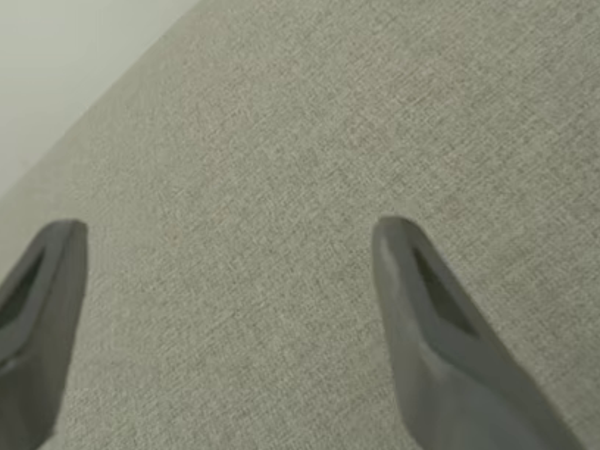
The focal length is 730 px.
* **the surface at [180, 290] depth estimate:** 26cm
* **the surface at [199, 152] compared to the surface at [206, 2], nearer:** the surface at [199, 152]
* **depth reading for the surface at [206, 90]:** 32cm
